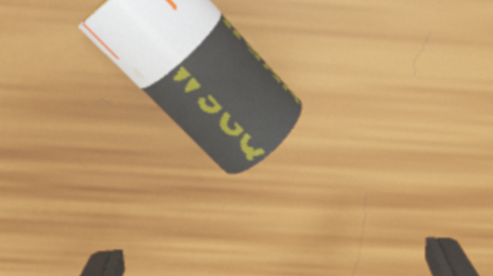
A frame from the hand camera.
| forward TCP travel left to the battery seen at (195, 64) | 0.03 m |
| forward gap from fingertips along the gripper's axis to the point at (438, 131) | 0.06 m |
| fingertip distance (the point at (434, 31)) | 0.08 m |
